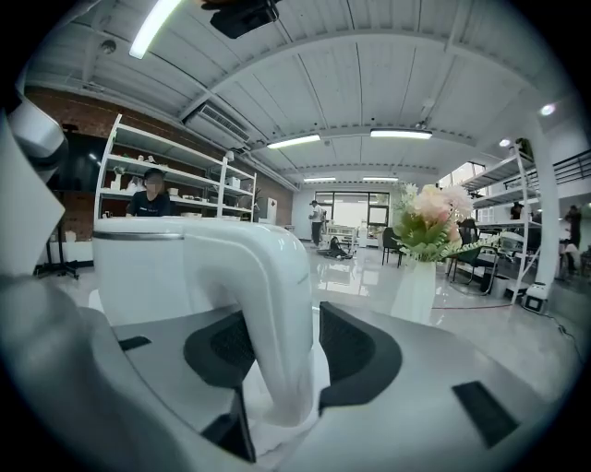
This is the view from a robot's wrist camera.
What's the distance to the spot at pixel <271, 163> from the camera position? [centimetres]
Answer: About 458.9 centimetres from the camera.
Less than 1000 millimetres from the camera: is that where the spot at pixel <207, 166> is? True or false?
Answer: False.
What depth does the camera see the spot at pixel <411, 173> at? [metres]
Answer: The camera is 3.475 metres from the spot at pixel <411, 173>.
